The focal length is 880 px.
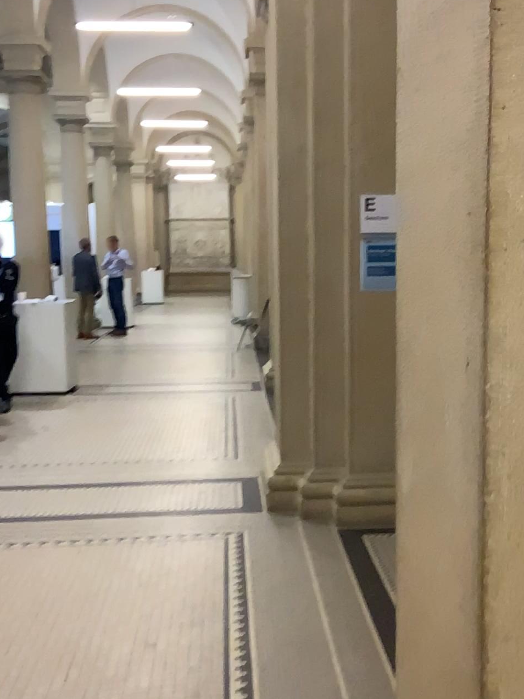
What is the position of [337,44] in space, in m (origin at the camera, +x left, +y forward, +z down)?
(-0.41, 4.80, -1.67)

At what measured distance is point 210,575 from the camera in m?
4.14

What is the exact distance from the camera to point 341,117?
4.73m

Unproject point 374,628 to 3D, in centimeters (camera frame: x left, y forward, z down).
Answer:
(-45, 351, 112)

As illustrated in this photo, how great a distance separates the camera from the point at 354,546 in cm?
449

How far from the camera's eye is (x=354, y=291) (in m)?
4.80

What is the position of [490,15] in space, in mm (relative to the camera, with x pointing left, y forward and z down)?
(-259, 987, -380)

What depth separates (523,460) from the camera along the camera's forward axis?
1.04 m

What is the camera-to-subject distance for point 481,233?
102cm

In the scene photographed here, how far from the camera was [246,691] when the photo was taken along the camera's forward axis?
305 cm

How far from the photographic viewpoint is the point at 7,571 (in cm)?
434

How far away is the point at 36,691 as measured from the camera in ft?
10.2

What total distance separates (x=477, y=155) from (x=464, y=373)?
0.86 feet
